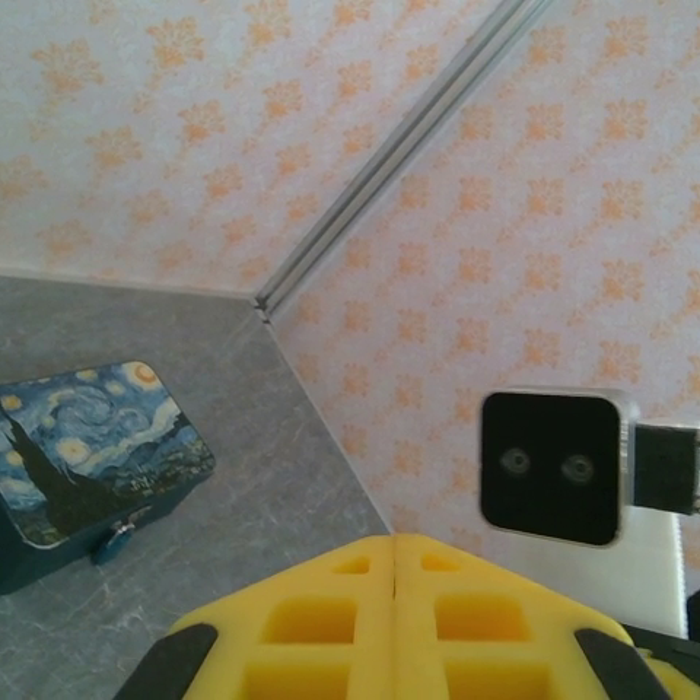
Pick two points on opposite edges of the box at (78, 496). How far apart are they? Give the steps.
True span ≈ 15.3 cm
Opposite edges: (38, 379), (101, 562)
Span in pixels = √((101 − 38)² + (562 − 379)²) = 194 px
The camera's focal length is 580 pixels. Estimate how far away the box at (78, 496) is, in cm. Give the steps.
Depth = focal length × true span ÷ span in pixels = 580 × 15.3 ÷ 194 = 45.7 cm
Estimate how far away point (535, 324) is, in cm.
71.8
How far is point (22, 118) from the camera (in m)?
0.503
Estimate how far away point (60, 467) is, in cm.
40.8
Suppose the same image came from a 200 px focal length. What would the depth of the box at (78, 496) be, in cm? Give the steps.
Depth = focal length × true span ÷ span in pixels = 200 × 15.3 ÷ 194 = 15.8 cm
